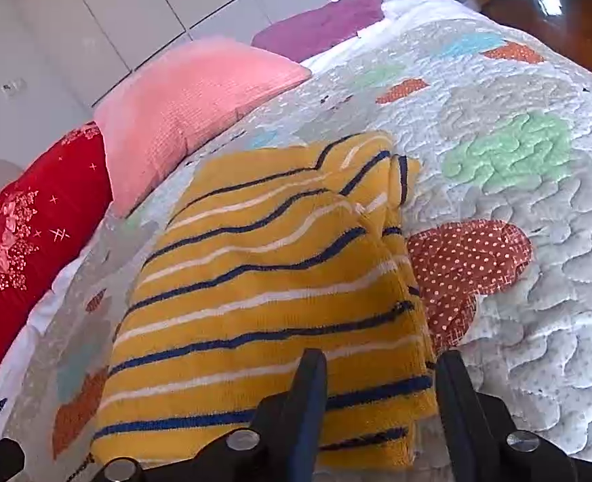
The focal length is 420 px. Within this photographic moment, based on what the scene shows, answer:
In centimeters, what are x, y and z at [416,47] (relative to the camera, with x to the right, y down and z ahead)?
(16.3, -28.0, 53.7)

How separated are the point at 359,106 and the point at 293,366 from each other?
0.366 meters

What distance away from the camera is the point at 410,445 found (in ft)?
0.514

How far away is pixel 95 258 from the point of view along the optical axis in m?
0.648

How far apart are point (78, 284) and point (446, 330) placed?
605mm

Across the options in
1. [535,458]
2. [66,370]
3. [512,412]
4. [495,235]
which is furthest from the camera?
[66,370]

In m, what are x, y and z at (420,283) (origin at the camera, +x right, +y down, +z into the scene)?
(0.070, 0.024, 0.227)

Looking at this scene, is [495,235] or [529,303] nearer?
[529,303]

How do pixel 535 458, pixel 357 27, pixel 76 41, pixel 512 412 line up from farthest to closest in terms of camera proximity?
pixel 76 41 > pixel 357 27 > pixel 512 412 > pixel 535 458

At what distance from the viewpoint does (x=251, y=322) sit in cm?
19.9

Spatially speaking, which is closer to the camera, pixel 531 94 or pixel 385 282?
pixel 385 282

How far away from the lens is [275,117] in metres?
0.623

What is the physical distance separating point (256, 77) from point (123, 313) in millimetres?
463

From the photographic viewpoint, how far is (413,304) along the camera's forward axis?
0.566ft

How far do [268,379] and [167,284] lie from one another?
0.106 meters

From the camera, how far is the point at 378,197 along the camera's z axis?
22.3cm

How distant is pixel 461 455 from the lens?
7.3 cm

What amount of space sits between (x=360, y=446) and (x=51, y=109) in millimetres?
2565

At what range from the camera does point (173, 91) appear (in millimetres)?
691

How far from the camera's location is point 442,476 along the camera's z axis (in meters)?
0.146

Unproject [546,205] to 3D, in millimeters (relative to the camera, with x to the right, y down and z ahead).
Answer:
(143, -22, 208)

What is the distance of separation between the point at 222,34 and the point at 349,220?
2153 mm

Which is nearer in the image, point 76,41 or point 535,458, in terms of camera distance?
point 535,458
